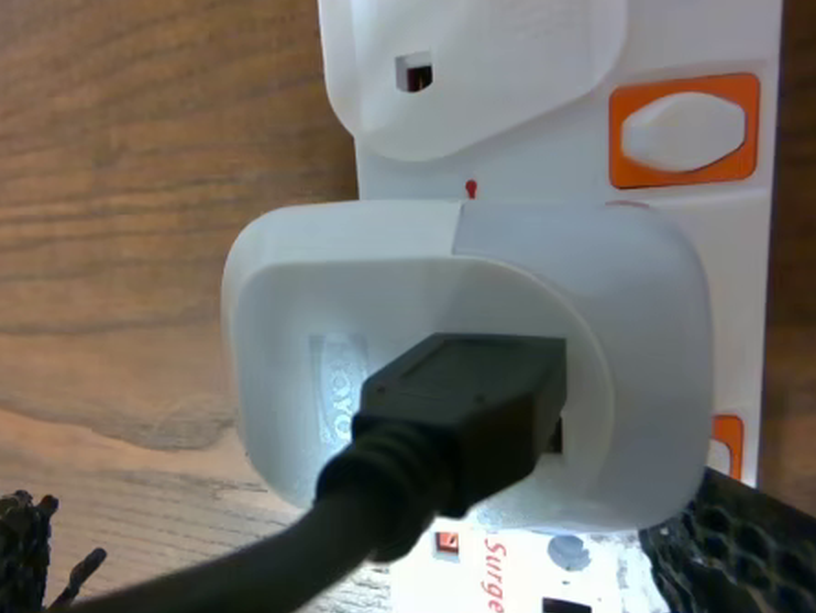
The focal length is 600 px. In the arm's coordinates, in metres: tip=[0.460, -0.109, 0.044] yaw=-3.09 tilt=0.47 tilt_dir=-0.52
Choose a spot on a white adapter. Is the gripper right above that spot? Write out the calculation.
White adapter: pixel (356, 276)
Going straight down, the gripper lands at: (319, 525)
Error right in the picture ≈ 0.007 m
Error up in the picture ≈ 0.041 m
Picture right, in the arm's axes = (cos(yaw), sin(yaw)) = (cos(-3.09), sin(-3.09)) = (-0.999, -0.052)
Picture up, in the arm's axes = (-sin(yaw), cos(yaw)) = (0.052, -0.999)
Move = error right × picture right + error up × picture up = 0.007 × (-0.999, -0.052) + 0.041 × (0.052, -0.999) = (-0.005, -0.041) m
New position = tip + move = (0.460, -0.109) + (-0.005, -0.041) = (0.455, -0.150) m
Length of the move = √((-0.005)² + (-0.041)²) = 0.041 m
Lined up (within 0.02 m)? 0.041 ≥ 0.02, so no
